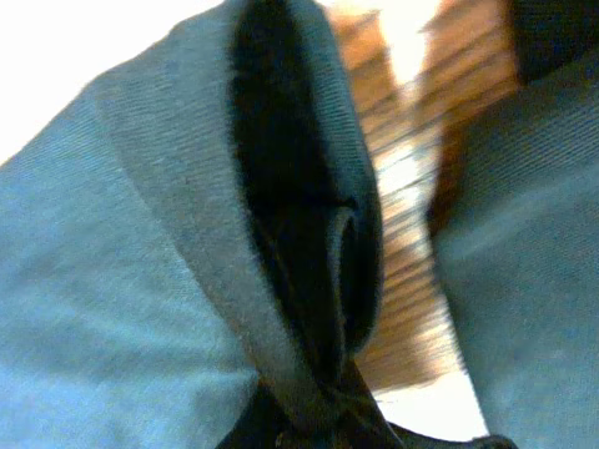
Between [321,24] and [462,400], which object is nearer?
[321,24]

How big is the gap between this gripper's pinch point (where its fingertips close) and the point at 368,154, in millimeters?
55

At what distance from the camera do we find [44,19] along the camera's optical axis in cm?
10.6

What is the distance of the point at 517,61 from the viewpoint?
87 millimetres

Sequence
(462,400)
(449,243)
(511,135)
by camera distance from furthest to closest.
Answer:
1. (462,400)
2. (449,243)
3. (511,135)

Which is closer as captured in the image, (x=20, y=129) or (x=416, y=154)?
(x=416, y=154)

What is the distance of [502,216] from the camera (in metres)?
0.099

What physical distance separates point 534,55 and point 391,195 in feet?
0.150

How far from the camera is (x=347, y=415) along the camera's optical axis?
2.43 inches

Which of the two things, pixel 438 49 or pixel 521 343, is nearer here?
pixel 438 49

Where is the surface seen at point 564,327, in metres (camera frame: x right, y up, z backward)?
(0.075, -0.029, -0.112)

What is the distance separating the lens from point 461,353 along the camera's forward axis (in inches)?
5.18

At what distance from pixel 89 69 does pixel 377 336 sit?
0.389ft

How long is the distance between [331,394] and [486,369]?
83 millimetres

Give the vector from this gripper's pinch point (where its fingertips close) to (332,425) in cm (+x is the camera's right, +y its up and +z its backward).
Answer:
(0.2, 0.5, 3.6)

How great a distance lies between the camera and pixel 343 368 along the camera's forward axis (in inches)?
3.23

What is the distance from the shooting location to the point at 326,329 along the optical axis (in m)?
0.089

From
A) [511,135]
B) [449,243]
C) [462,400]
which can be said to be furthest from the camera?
[462,400]

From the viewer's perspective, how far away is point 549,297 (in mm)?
109

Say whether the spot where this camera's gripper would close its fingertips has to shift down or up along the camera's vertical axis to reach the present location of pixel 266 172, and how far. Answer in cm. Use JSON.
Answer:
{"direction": "up", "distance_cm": 4.8}

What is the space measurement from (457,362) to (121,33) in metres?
0.141

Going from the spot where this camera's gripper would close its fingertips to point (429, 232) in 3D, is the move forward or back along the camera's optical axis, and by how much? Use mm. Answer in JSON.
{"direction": "forward", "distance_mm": 18}

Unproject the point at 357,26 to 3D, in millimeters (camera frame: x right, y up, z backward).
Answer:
(13, 45, -91)

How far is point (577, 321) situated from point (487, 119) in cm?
6.4

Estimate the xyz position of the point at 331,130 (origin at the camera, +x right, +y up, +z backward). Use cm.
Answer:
(0.8, 2.3, -9.8)

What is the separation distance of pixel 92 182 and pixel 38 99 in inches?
1.09

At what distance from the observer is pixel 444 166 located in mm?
102
